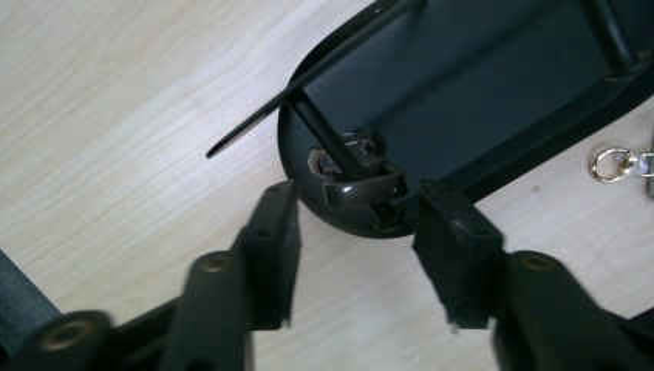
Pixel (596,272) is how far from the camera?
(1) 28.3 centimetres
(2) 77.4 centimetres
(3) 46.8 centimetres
1
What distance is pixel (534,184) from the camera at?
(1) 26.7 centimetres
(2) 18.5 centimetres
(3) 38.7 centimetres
1
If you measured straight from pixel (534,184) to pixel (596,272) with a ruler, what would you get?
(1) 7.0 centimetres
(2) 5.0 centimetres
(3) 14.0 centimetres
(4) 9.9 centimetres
4
